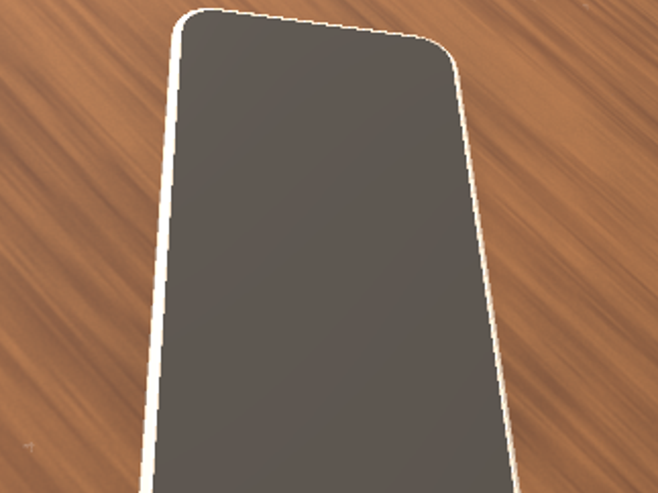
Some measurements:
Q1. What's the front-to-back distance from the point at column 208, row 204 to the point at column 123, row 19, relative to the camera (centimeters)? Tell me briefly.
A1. Roughly 2.8 centimeters farther from the camera.

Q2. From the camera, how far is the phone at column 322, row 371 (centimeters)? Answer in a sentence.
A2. The camera is 17.7 centimeters from the phone at column 322, row 371.

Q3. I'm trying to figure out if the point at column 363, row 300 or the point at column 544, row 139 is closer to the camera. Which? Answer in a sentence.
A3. It looks like the point at column 363, row 300 is nearer.

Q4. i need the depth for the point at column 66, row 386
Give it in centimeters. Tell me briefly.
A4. Around 17.2 centimeters.

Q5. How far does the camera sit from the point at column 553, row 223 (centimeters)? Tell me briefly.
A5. Close to 21.8 centimeters.

